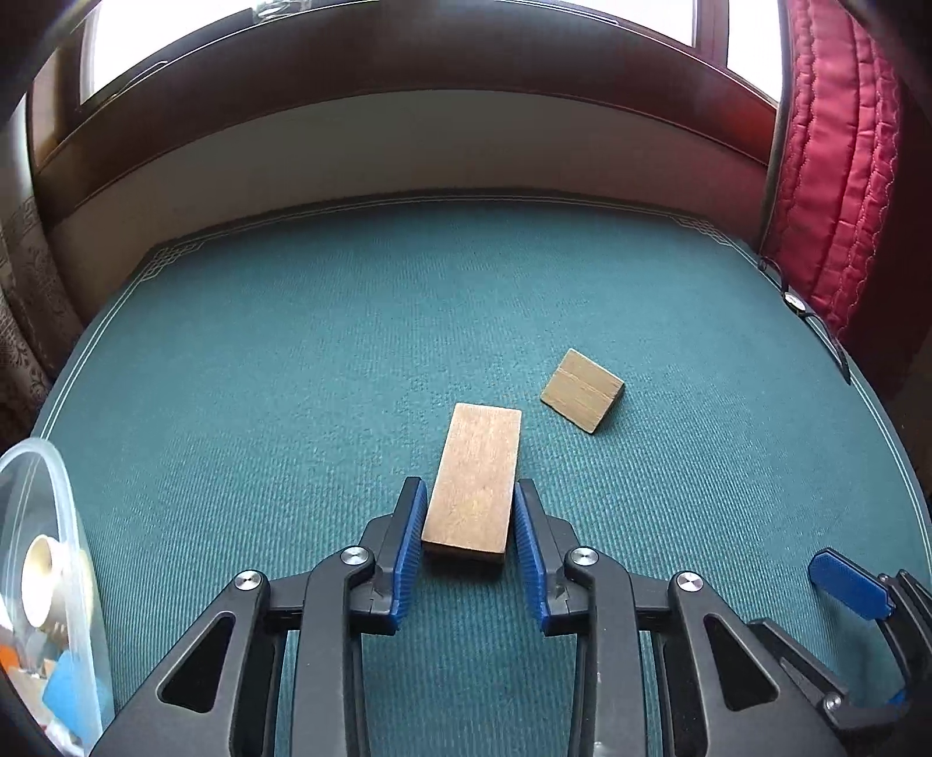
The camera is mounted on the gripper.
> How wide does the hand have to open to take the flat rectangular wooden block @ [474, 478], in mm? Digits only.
26
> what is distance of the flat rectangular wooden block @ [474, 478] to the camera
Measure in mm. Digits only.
120
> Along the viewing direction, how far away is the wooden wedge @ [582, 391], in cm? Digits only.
15.2
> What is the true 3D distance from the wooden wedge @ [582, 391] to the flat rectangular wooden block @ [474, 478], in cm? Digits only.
6.5
